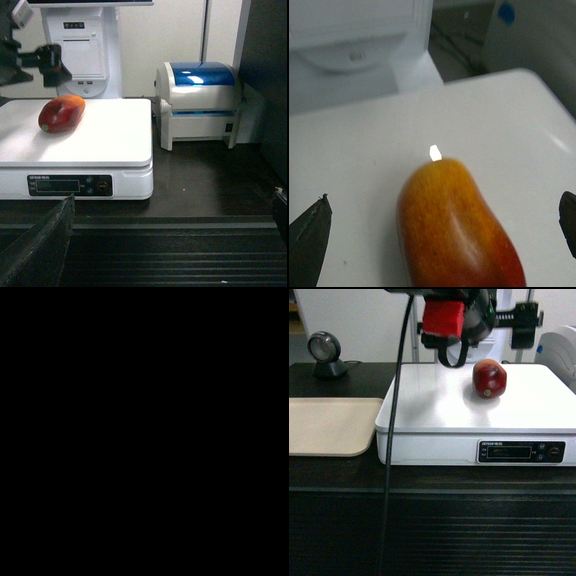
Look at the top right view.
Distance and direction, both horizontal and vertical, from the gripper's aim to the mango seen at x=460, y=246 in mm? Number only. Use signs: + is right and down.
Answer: (+12, +40)
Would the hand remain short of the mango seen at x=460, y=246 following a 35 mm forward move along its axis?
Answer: No.
